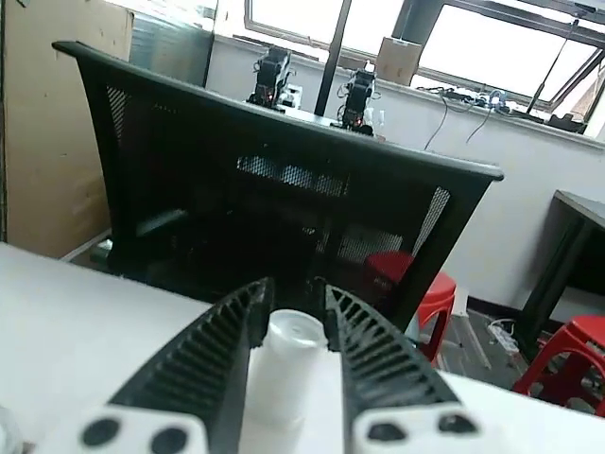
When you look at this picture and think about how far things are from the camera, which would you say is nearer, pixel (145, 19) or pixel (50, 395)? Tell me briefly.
Looks like pixel (50, 395).
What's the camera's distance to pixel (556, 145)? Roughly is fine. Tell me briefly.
The depth is 2.00 meters.
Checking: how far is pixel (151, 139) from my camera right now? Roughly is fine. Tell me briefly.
Its depth is about 0.54 meters.
